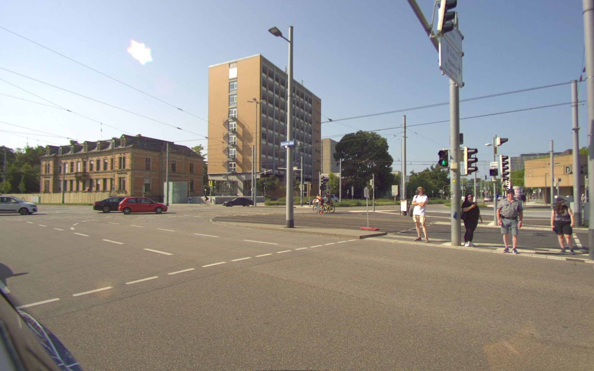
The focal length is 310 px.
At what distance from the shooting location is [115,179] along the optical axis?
63.8 metres

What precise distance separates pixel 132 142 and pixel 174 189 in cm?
1489

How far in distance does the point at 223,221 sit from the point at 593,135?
17395mm

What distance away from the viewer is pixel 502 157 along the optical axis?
16218 mm

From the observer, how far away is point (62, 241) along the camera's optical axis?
9.73 meters

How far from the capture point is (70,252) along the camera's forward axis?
7.91 meters

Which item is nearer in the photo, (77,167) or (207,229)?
(207,229)

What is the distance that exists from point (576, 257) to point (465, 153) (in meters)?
3.67

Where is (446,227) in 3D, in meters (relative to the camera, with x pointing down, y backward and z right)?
(2.16, -15.96, 7.97)

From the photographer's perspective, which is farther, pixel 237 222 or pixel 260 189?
pixel 260 189

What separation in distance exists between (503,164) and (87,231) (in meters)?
20.2

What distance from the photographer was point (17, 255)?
24.5ft

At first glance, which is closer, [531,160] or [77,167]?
[531,160]

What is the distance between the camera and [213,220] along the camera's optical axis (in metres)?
20.1

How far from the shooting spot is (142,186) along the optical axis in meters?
52.2

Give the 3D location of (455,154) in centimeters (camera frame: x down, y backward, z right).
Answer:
(-90, -955, 504)

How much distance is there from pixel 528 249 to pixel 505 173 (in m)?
8.99

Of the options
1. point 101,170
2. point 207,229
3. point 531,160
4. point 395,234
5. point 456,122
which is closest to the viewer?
point 456,122

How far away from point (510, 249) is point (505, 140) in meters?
10.5

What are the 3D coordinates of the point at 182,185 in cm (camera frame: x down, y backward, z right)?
(29, -6185, -2196)

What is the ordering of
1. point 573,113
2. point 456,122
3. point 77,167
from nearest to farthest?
point 456,122 → point 573,113 → point 77,167

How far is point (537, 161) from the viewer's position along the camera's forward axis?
173 ft

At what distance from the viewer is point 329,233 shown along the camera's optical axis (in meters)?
11.7
